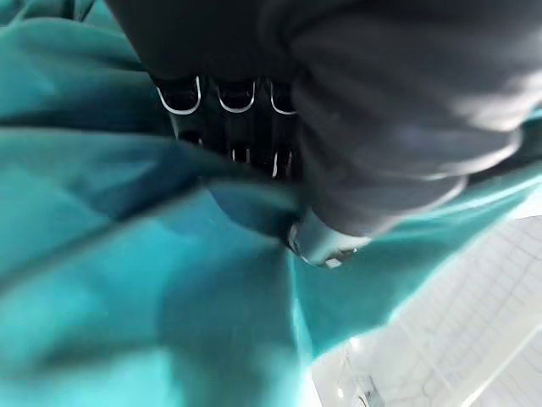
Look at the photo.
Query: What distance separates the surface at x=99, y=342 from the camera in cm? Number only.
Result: 8.9
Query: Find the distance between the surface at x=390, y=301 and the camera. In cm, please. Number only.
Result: 10.1
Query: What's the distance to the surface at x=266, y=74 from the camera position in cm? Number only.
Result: 7.3
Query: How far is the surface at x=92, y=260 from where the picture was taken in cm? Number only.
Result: 9.7
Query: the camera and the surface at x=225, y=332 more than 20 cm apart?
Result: No
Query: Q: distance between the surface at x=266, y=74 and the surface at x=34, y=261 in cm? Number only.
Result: 10.2
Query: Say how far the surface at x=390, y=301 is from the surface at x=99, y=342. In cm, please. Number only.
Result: 10.4
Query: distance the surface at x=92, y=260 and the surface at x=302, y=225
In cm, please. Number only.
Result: 7.7
